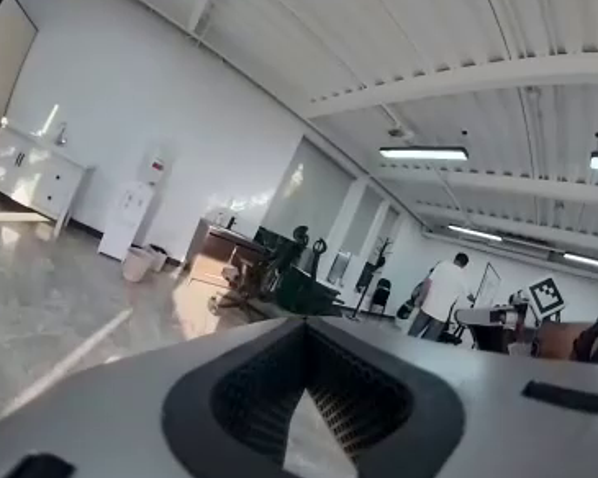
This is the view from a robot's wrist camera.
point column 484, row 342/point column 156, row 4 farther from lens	point column 156, row 4
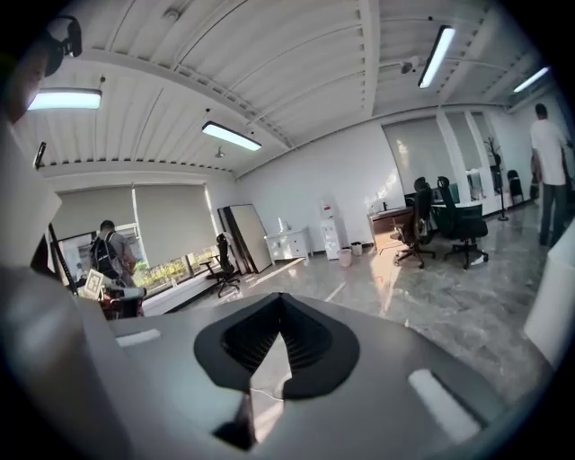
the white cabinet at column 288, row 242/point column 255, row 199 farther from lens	point column 255, row 199
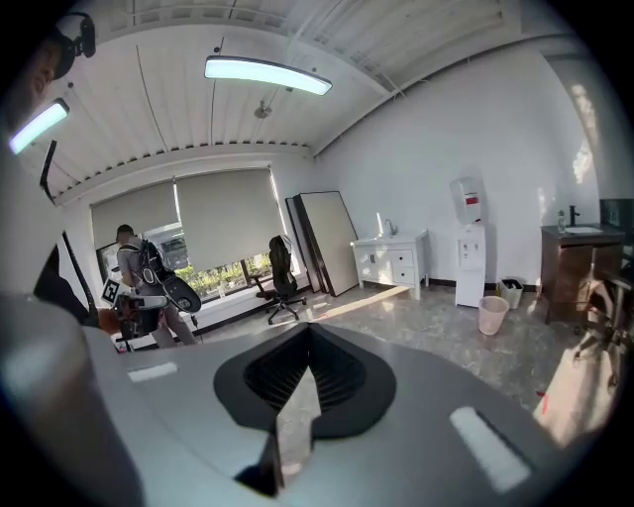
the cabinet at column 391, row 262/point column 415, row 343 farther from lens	cabinet at column 391, row 262
